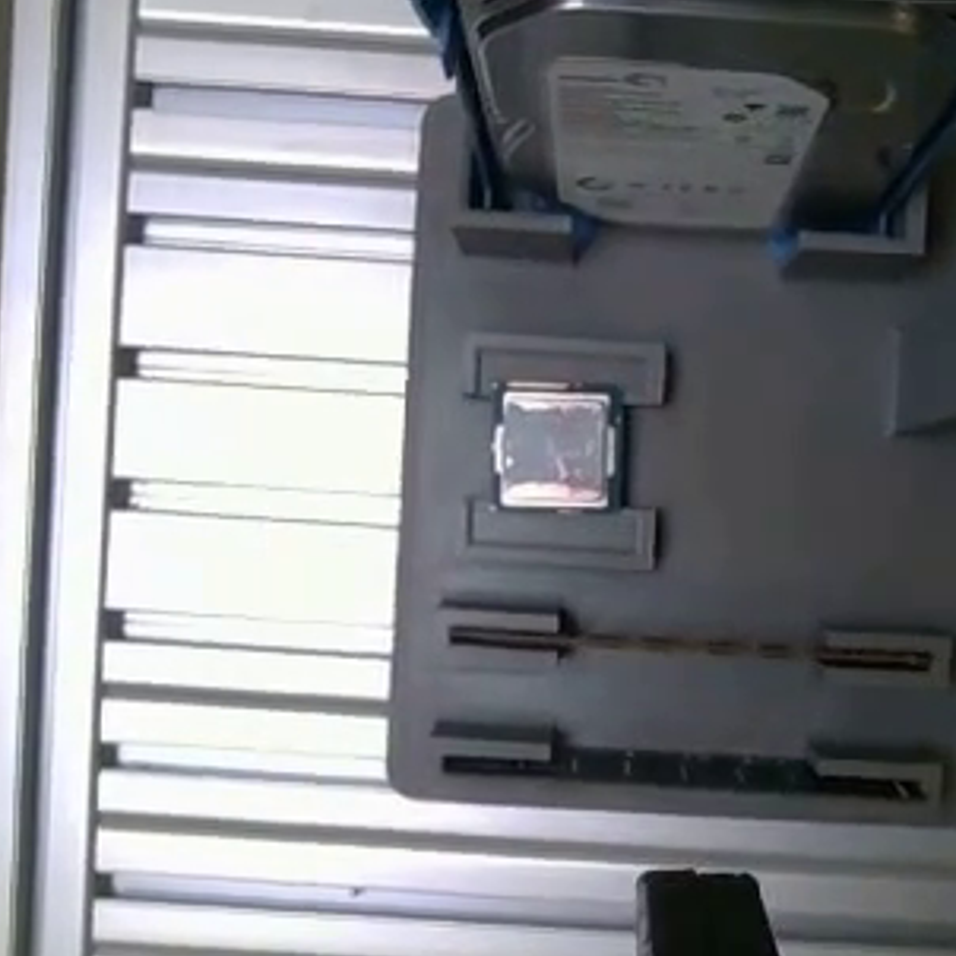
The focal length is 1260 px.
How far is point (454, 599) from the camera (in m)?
0.364
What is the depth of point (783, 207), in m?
0.331
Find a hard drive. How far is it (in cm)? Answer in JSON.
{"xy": [723, 64], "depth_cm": 24.1}
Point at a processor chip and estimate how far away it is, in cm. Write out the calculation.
Location: (555, 432)
Endpoints: (495, 449), (618, 449)
Size in the image = 618 - 495 = 123 px
Physical size: about 3.5 cm
Depth = focal length * physical size / size in the image = 1260 * 3.5 / 123 = 35.9 cm
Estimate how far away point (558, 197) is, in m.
0.333
